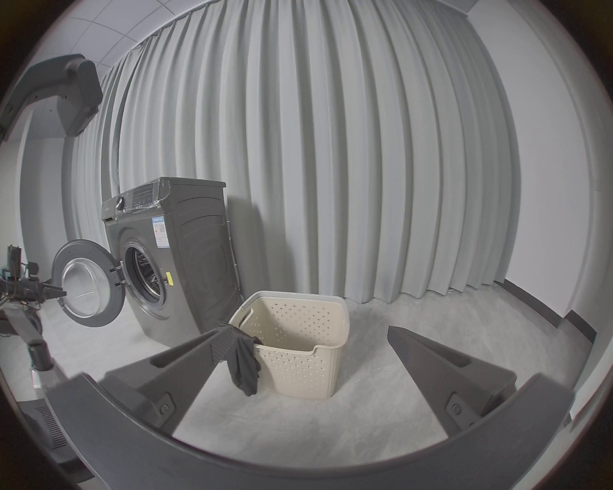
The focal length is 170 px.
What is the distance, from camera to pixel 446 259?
963 mm

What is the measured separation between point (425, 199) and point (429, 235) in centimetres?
23.7

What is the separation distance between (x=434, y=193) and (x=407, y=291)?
2.372 feet

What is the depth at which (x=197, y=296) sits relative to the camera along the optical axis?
59.3cm

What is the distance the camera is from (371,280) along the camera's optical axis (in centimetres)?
106.0

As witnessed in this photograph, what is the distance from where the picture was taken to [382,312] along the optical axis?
0.998 metres

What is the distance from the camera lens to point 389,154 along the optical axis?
33.34 inches

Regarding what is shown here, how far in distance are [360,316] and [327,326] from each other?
0.426m

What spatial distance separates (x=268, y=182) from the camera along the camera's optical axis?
3.104 feet

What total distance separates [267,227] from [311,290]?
51.5 cm

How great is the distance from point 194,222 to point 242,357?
53.3cm

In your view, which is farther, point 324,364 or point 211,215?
point 211,215

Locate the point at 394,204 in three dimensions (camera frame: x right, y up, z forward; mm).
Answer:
(527, 240, 920)

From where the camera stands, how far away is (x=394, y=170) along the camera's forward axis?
86.0 cm

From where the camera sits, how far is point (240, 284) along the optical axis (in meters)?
1.092

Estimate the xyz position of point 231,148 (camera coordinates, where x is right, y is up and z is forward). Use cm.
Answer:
(-46.5, 59.4, 88.7)

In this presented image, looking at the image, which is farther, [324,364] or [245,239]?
[245,239]

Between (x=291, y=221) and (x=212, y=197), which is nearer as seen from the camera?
(x=212, y=197)

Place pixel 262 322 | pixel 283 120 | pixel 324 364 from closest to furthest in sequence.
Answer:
pixel 324 364
pixel 262 322
pixel 283 120

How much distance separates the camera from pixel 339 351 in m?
0.403

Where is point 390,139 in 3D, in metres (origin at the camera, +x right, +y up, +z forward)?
(0.492, 0.616, 0.813)

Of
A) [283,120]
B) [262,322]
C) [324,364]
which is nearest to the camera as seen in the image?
[324,364]

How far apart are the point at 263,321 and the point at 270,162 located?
87.4 centimetres
